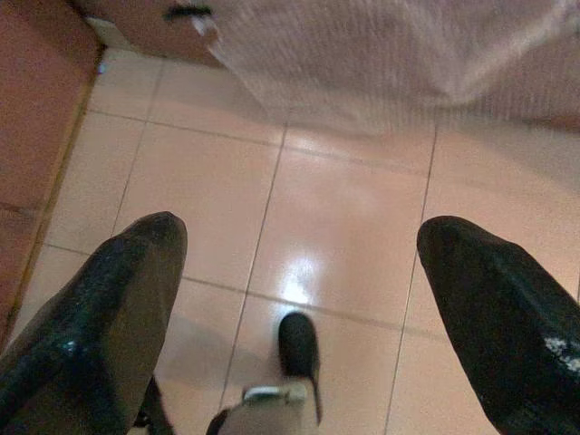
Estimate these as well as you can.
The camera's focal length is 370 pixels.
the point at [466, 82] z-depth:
44.4 centimetres
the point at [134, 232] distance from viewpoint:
8.1 centimetres
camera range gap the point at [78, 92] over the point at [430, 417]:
12.1 centimetres
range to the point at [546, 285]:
6.4 centimetres
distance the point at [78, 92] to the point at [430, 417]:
91.1 centimetres
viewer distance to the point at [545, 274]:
6.6 centimetres
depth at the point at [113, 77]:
79.9 centimetres
